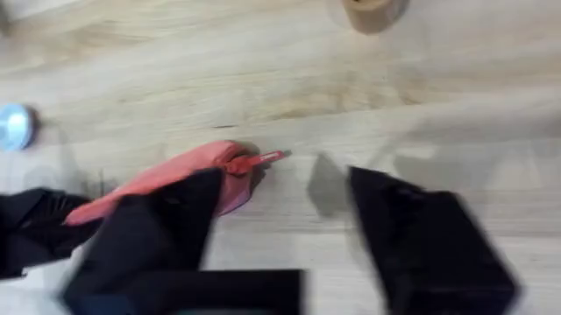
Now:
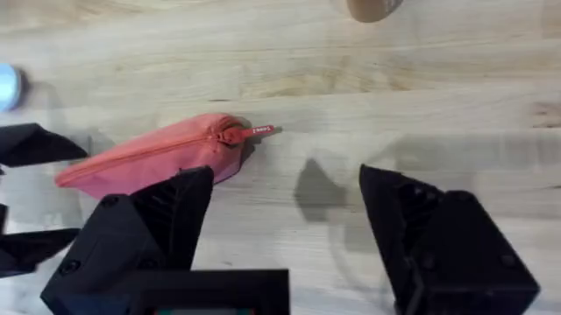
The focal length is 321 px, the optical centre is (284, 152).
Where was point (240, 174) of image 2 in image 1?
[251, 202]
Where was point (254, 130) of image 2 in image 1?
[262, 158]
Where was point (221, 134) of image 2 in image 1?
[228, 165]
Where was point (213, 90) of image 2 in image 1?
[217, 116]
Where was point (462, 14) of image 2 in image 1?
[473, 17]
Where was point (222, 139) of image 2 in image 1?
[229, 170]
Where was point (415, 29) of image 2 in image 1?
[423, 37]
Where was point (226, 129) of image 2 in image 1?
[233, 159]
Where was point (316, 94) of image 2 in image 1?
[322, 113]
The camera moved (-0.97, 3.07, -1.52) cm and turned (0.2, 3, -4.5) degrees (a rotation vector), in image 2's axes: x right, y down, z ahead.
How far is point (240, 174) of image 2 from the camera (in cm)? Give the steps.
Match in image 1: (251, 202)
Lens distortion: small
Without the rotation = (251, 202) rotated by (-0.2, -3, 4.5) degrees = (230, 200)
Parallax in y = 200 - 174 = 26 px
Pixels from centre = 200 - 152 = 48 px
Depth = (focal length * move down - pixels from centre * move ahead) / parallax = (321 * 3.07 - 48 * (-1.52)) / 26 = (985.47 - (-72.96)) / 26 = 1058.43 / 26 = 40.7 cm
